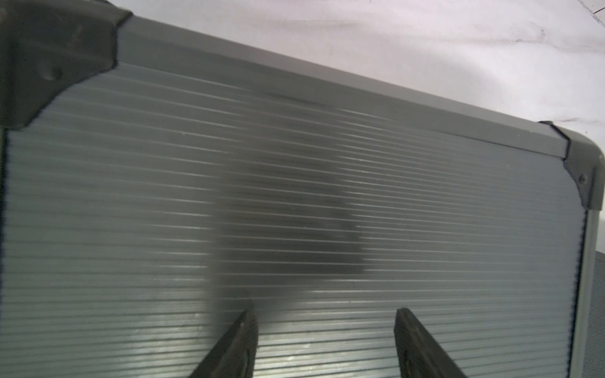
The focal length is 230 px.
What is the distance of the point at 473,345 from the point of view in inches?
5.18

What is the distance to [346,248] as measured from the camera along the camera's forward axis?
0.397 ft

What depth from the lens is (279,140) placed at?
11.3 centimetres

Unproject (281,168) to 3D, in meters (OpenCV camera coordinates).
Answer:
(-0.010, -0.009, 0.114)

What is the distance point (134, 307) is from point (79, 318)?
1.9cm

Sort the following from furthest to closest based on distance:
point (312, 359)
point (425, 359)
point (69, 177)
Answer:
point (312, 359), point (69, 177), point (425, 359)

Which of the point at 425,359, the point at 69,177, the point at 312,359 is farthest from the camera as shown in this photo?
the point at 312,359

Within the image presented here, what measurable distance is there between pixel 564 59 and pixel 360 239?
0.39 metres

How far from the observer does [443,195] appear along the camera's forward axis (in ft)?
0.42

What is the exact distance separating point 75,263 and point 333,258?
112 mm

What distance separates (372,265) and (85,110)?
148mm

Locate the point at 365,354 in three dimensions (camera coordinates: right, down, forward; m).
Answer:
(0.036, 0.087, 0.124)

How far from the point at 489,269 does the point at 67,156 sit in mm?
219

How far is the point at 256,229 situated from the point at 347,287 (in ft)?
0.19

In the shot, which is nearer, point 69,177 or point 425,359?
point 425,359

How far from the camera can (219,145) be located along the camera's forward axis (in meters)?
0.11

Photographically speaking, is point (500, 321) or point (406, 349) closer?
point (406, 349)

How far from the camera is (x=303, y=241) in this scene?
117 millimetres

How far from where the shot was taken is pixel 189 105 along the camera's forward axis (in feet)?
0.34

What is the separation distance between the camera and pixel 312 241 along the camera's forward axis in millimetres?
118

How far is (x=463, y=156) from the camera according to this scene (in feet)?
0.43

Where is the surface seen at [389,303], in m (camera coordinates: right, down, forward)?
(0.049, 0.061, 0.125)

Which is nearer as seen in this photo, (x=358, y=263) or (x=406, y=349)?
(x=406, y=349)
